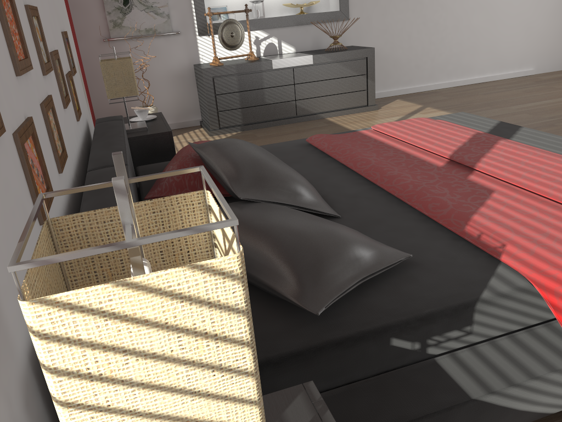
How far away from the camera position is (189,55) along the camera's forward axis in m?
4.76

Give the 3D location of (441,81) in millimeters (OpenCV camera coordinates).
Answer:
(1888, -1520, 5723)

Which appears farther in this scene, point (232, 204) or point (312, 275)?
point (232, 204)

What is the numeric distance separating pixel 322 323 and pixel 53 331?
88cm

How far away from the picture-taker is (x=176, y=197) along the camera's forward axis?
0.56m

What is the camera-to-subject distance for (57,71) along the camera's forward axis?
1772mm

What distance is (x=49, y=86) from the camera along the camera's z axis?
61.8 inches

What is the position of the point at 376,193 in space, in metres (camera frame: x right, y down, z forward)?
(0.39, -0.07, 1.98)

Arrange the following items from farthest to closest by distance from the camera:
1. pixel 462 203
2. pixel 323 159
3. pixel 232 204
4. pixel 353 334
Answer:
pixel 323 159
pixel 462 203
pixel 232 204
pixel 353 334

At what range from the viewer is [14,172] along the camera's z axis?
0.92 meters

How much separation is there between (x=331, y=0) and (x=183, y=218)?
17.0ft

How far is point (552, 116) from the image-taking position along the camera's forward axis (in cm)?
410

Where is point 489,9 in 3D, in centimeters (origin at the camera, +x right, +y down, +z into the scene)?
(239, -231, 560)

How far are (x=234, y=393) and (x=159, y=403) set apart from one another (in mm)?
68

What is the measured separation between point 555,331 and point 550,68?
594 centimetres

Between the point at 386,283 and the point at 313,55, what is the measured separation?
3.63m

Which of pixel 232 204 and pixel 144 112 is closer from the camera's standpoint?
pixel 232 204

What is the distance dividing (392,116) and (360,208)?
300 cm

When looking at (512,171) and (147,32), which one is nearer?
(512,171)

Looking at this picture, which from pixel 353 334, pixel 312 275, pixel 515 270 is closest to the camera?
pixel 353 334

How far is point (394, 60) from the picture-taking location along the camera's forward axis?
5446 mm

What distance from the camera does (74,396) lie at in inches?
16.1

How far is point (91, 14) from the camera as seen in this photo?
14.4ft
